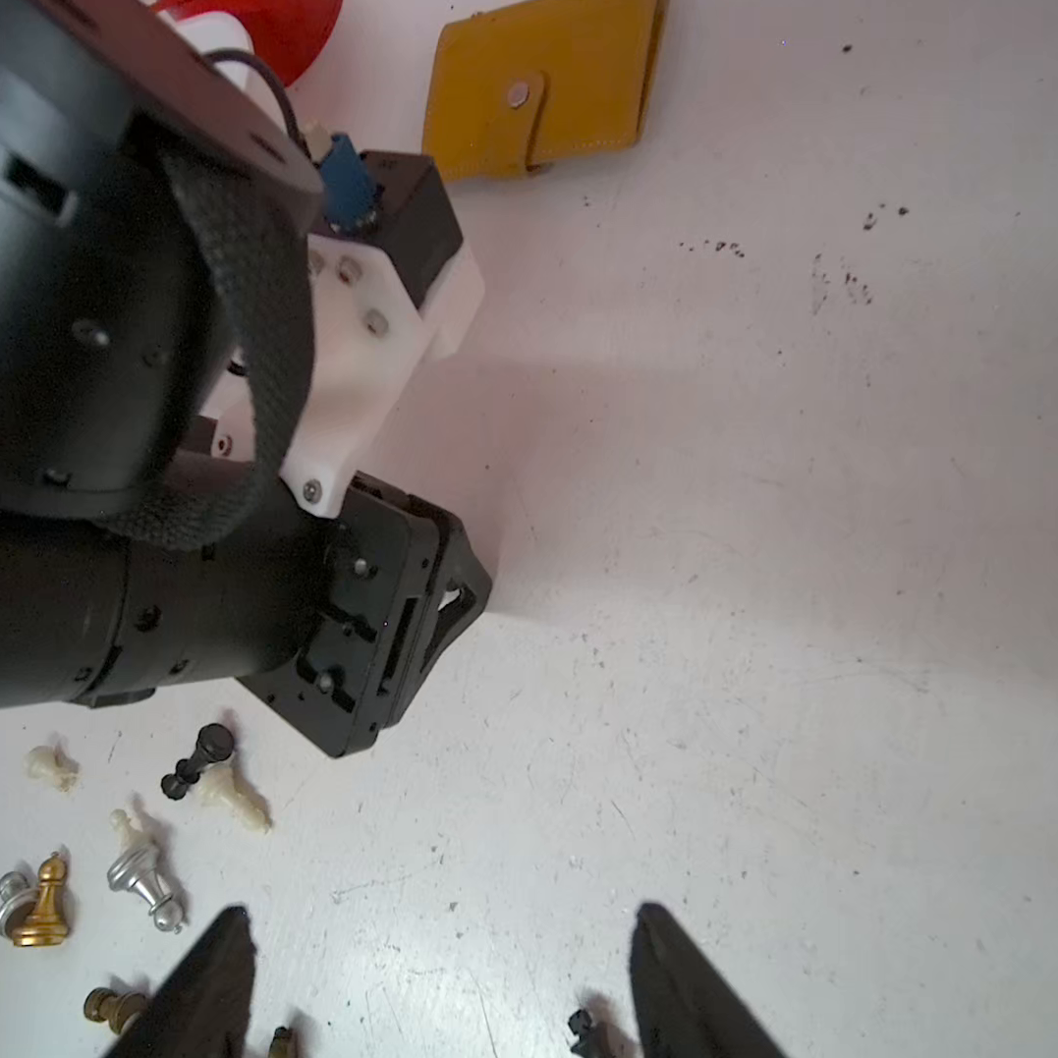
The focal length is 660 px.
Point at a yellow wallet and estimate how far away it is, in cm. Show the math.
Position in the image: (546, 67)
Edge pixels: (426, 114), (657, 50)
Apparent size = √((657 - 426)² + (114 - 50)²) = 240 px
Real size ≈ 10.8 cm
Distance = focal length × real size / apparent size = 660 × 10.8 / 240 = 29.7 cm
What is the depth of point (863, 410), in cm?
22.0
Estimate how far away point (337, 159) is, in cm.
17.3
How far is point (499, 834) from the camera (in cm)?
25.3
